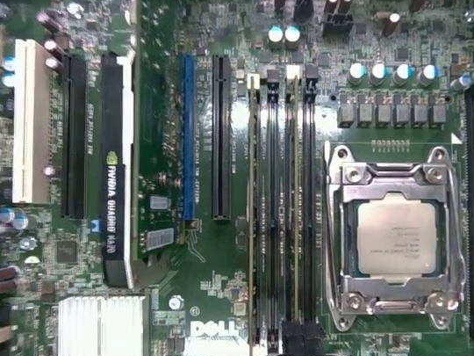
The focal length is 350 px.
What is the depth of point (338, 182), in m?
0.194
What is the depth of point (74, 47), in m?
0.196
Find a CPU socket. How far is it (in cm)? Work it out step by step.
Position in the image: (396, 235)
Opposite edges: (324, 237), (460, 234)
Size in pixels = sqrt((460 - 324)^2 + (237 - 234)^2) = 136 px
Real size ≈ 7.6 cm
Depth = focal length * real size / size in pixels = 350 * 7.6 / 136 = 19.6 cm
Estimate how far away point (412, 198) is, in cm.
19.0
